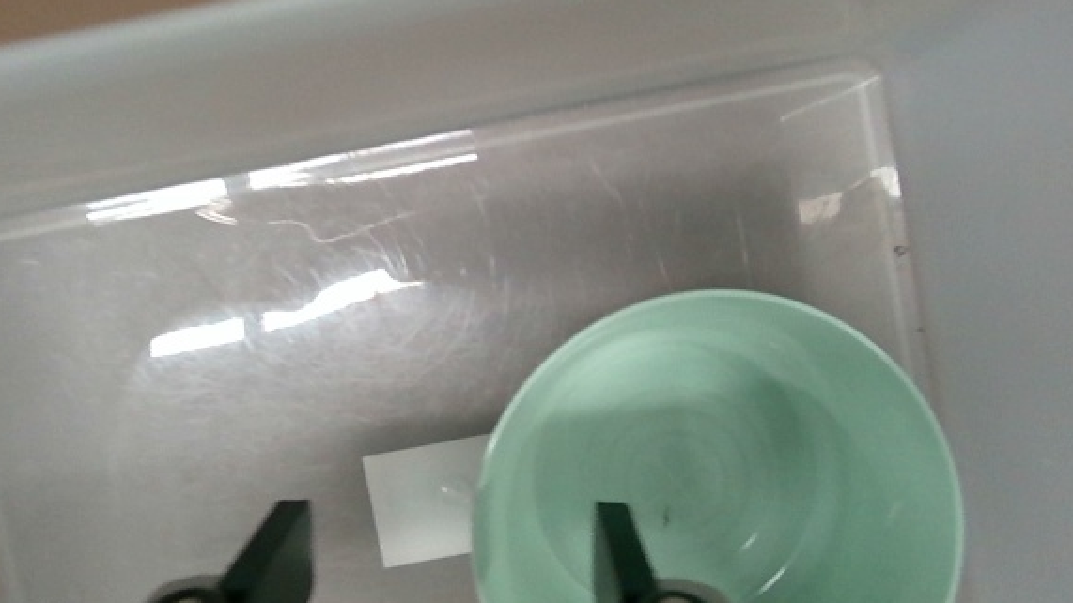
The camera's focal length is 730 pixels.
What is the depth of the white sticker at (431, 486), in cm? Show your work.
Physical size ≈ 3.6 cm
Opposite edges: (424, 445), (444, 556)
Apparent size = √((444 − 424)² + (556 − 445)²) = 113 px
Depth = focal length × physical size / apparent size = 730 × 3.6 / 113 = 23.3 cm
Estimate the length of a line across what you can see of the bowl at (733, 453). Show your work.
Physical size ≈ 12.0 cm
Opposite edges: (474, 524), (953, 464)
Apparent size = √((953 − 474)² + (524 − 464)²) = 483 px
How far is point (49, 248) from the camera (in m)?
0.225
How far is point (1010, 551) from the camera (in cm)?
22.4
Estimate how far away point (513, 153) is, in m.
0.222
